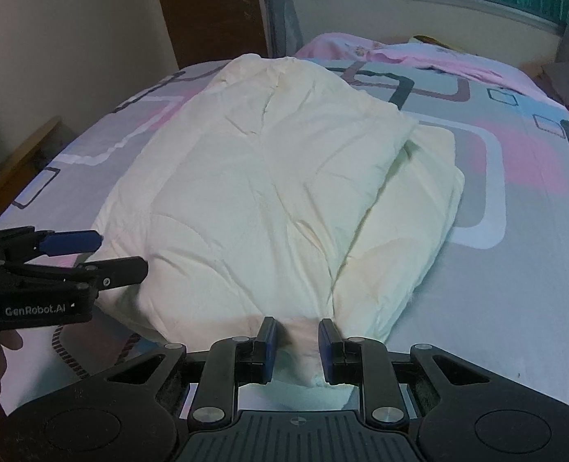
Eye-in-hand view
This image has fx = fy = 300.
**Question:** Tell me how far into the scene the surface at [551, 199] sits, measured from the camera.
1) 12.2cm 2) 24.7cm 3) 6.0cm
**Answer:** 2

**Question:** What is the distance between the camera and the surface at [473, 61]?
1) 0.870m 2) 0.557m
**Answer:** 2

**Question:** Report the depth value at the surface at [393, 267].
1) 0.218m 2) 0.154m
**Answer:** 2

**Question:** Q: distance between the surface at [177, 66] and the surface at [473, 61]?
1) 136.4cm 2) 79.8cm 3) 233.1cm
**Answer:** 3

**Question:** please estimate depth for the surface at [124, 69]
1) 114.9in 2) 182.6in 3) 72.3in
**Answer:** 3

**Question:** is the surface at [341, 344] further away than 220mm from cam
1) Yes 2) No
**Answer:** 2

